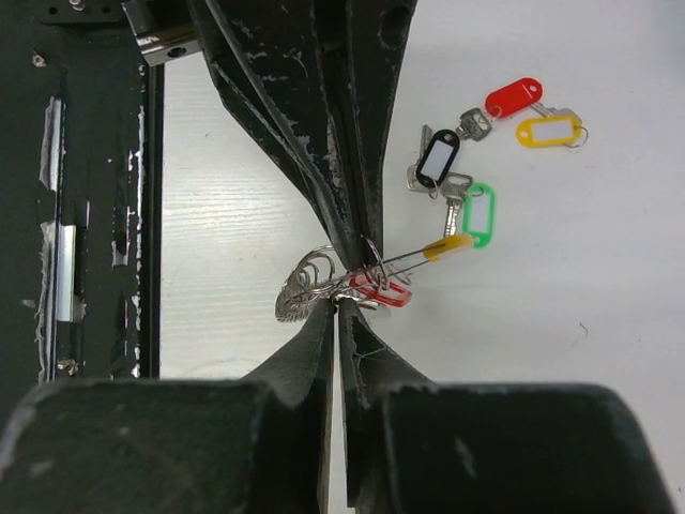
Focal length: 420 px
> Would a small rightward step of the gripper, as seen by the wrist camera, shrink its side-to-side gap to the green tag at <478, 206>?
Yes
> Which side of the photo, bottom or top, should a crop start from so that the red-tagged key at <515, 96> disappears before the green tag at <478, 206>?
Top
